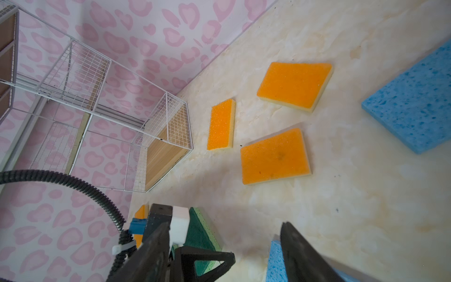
Is it true or false that the close orange sponge near <221, 122> lies on the side of the blue sponge near <411, 105> opposite the left? -> false
Someone told to hand over the left one of the close orange sponge near <221, 122> and the blue sponge near <411, 105>, as seen in this photo, gives the close orange sponge near <221, 122>. Was that wrong? -> no
